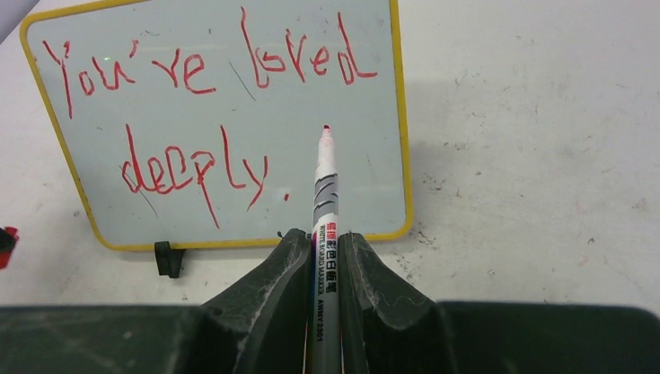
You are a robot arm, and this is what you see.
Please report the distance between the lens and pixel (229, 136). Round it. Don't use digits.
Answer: Thirty-one centimetres
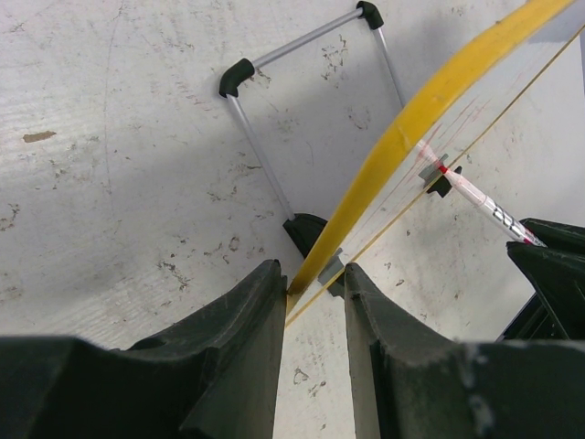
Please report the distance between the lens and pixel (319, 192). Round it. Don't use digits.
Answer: Twenty-nine centimetres
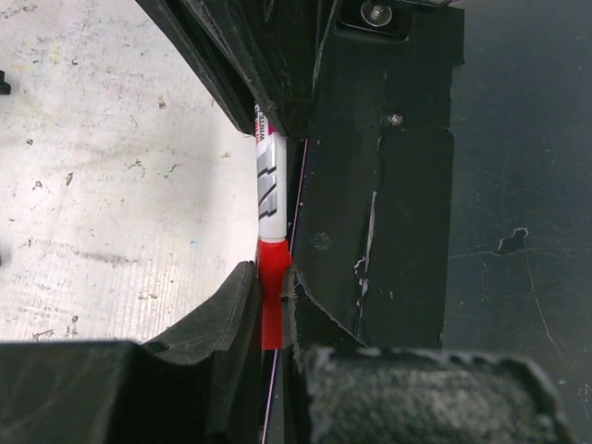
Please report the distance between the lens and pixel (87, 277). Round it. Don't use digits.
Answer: Thirty centimetres
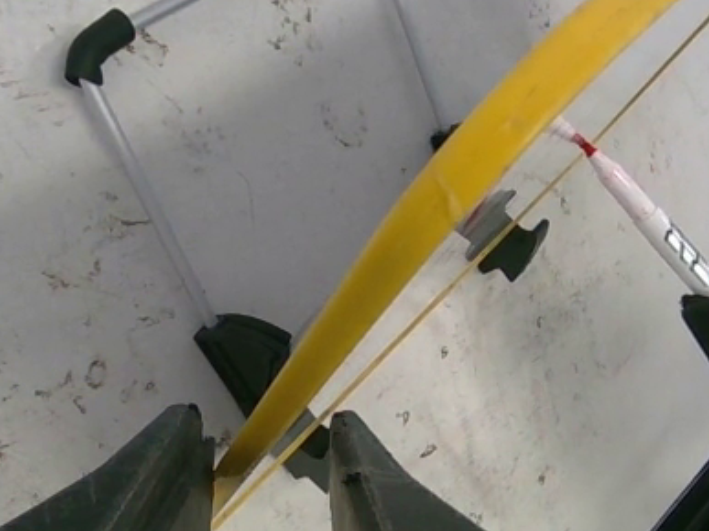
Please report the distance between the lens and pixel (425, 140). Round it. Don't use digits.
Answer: Thirty-five centimetres
